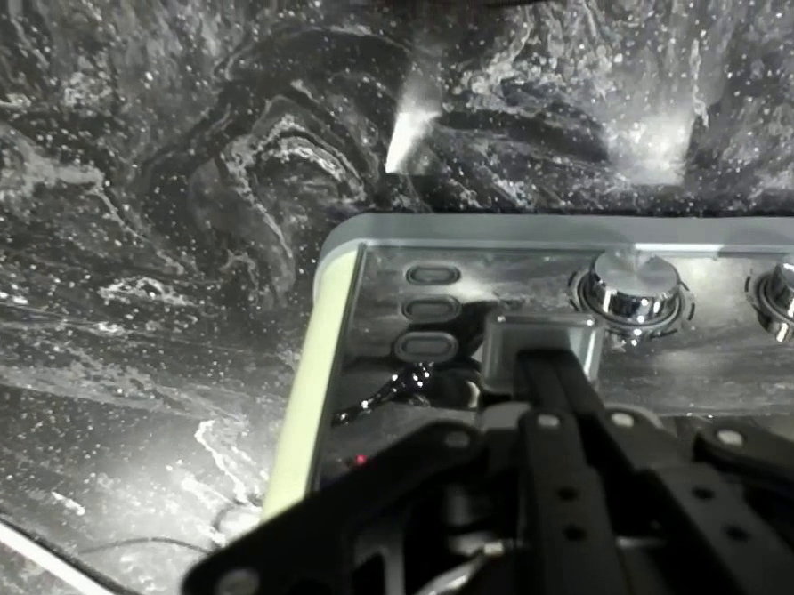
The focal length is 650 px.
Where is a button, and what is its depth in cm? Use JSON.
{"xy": [425, 274], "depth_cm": 22.1}
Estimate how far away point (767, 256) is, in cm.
22.7
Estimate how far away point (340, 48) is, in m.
0.21
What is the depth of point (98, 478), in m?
0.38
